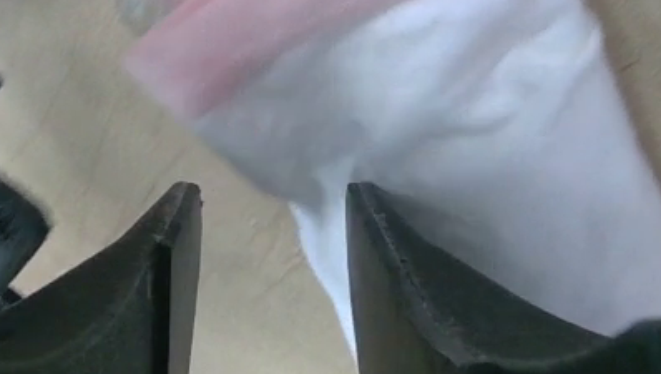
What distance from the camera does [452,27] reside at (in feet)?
0.35

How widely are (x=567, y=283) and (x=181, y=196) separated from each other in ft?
0.23

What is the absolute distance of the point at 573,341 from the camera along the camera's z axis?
7.5 centimetres

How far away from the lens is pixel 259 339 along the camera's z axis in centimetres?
22.9

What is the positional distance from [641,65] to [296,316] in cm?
12.3

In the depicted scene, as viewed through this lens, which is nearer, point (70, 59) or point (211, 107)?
point (211, 107)

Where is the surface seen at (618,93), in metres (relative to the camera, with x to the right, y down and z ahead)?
(0.045, -0.015, 0.115)

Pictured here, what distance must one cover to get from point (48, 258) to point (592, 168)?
0.22 m

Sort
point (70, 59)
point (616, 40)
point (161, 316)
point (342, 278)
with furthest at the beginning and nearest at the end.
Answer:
1. point (70, 59)
2. point (342, 278)
3. point (616, 40)
4. point (161, 316)

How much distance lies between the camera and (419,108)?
115 millimetres

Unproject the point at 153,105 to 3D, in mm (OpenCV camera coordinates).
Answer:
(-47, -22, 187)

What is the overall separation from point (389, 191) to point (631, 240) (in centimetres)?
4.1

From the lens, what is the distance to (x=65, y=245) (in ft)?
0.85

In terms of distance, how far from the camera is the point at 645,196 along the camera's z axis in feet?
0.40

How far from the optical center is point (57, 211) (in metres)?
0.25

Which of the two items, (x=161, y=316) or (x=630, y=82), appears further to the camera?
(x=630, y=82)

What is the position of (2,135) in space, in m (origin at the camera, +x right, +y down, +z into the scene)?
(-0.112, -0.017, 0.237)

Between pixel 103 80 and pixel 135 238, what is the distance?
0.10m

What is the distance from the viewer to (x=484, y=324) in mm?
79

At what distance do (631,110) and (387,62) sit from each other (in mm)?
44

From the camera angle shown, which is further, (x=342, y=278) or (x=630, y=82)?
(x=342, y=278)

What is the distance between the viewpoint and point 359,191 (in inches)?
5.22

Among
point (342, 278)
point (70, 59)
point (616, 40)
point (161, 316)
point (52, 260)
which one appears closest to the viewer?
point (161, 316)
